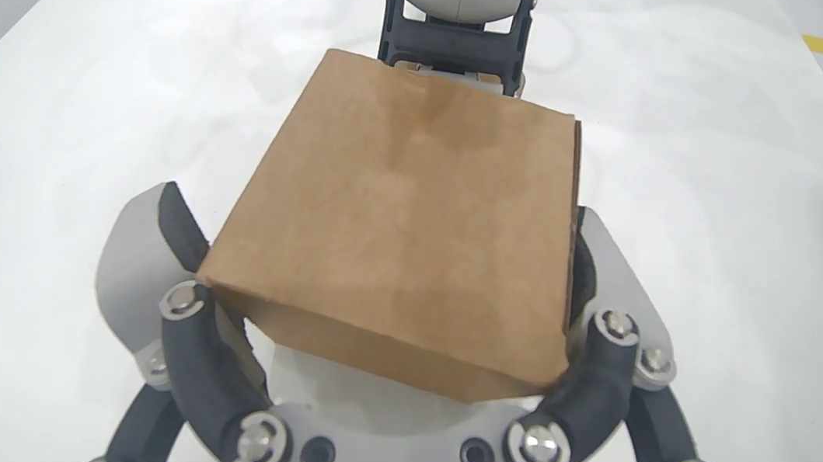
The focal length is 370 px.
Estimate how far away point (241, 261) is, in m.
0.08
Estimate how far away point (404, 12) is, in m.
0.12
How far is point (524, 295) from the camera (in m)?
0.08
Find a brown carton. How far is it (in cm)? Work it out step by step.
Position in the image: (409, 229)
Endpoints: (252, 177), (569, 274)
Size in pixels = √((569 − 252)² + (274 − 177)²) = 332 px
Physical size ≈ 8.1 cm
Depth = focal length × physical size ÷ size in pixels = 370 × 8.1 ÷ 332 = 9.0 cm
